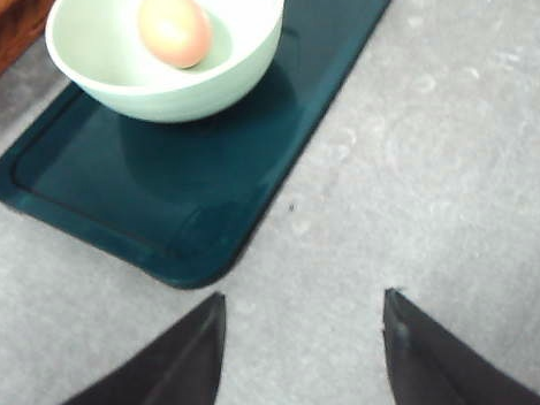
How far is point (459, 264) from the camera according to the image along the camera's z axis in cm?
25.7

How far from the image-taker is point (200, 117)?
0.972 ft

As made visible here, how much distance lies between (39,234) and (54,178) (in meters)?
0.03

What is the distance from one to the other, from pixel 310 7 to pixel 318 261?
19.2cm

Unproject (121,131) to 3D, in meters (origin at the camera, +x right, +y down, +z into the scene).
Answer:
(-0.091, -0.044, 0.327)

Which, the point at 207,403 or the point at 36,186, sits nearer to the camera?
the point at 207,403

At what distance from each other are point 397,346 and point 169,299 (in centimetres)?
18.2

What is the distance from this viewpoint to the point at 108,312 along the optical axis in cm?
27.1

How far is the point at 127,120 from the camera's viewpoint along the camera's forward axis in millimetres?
331

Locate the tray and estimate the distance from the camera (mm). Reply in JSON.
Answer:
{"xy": [190, 197], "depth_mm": 295}

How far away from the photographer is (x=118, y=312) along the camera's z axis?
27.0 cm

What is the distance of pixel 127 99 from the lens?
271 mm

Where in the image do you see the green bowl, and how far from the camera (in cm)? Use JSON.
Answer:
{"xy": [183, 97], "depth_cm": 26.9}

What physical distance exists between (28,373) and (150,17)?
20.4cm

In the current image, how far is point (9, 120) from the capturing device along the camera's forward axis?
1.146 feet

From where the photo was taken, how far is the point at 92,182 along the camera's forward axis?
0.31m

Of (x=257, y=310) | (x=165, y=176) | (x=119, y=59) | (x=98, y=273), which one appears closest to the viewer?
(x=257, y=310)

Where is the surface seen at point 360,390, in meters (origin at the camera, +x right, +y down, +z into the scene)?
(0.041, 0.084, 0.235)

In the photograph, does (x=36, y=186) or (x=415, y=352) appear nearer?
(x=415, y=352)
